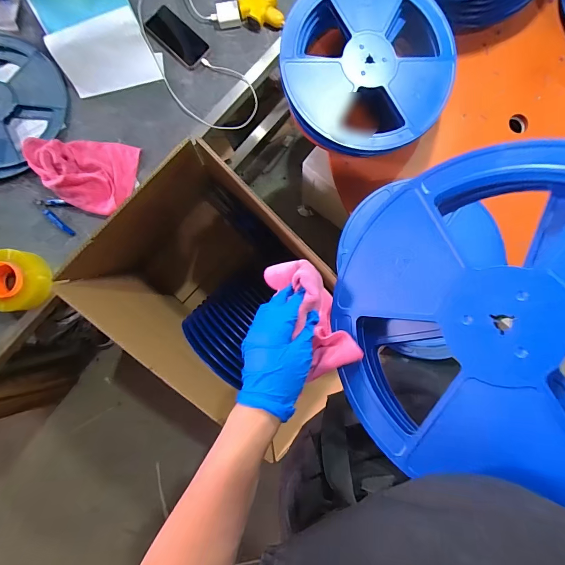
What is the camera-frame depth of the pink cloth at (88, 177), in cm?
75.8
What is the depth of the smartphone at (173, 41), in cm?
80.0
